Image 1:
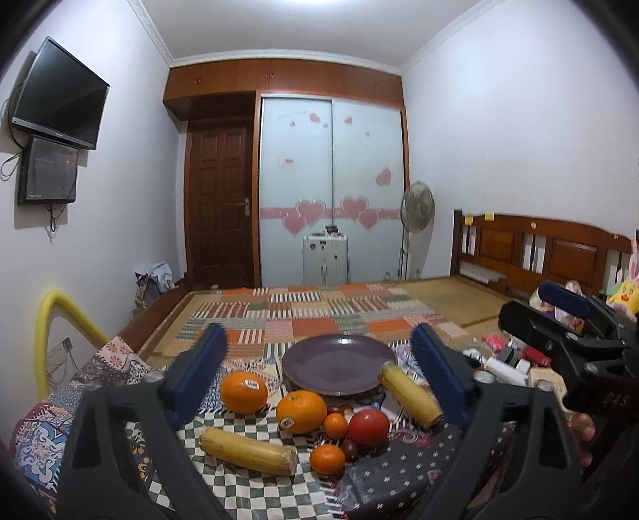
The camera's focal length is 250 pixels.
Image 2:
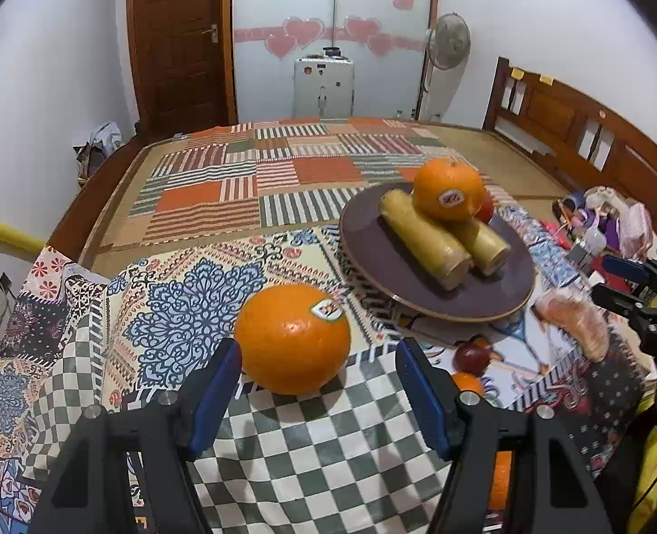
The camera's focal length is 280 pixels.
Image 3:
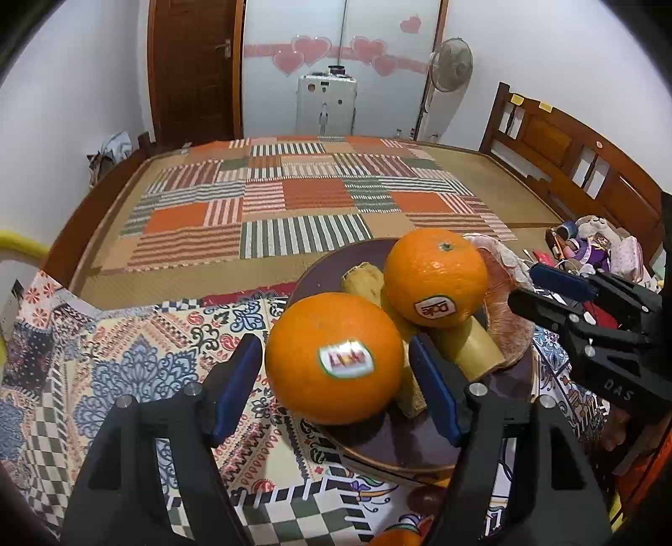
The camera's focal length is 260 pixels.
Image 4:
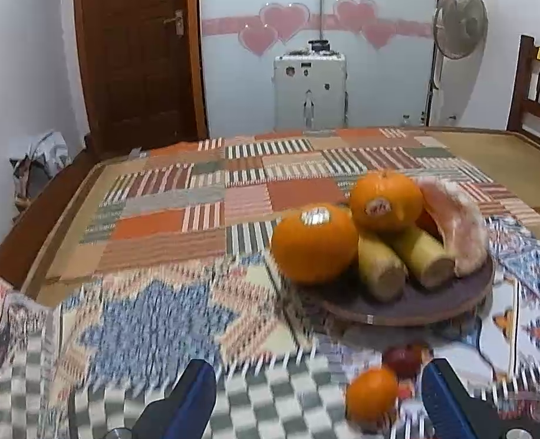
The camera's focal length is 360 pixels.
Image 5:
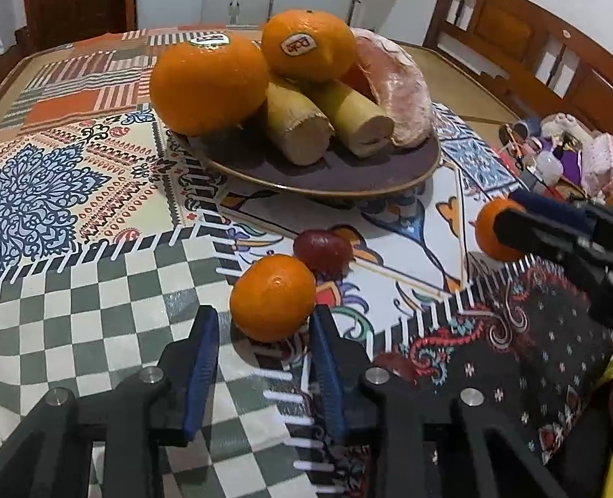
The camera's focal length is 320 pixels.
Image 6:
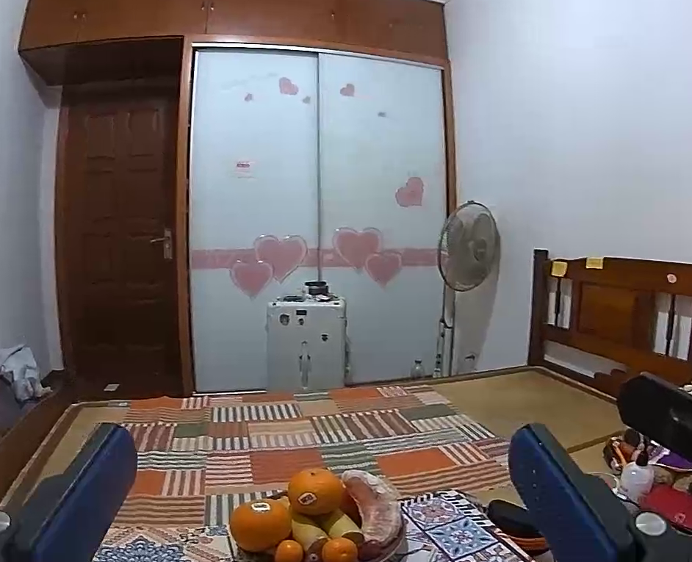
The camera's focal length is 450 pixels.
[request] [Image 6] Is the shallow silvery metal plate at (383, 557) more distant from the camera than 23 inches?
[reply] No
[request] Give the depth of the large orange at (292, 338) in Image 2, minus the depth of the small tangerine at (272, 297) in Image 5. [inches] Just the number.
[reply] 0.9
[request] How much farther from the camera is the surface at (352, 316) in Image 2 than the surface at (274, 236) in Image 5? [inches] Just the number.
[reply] 1.7
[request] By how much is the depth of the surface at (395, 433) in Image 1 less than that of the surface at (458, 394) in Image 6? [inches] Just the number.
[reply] 52.6
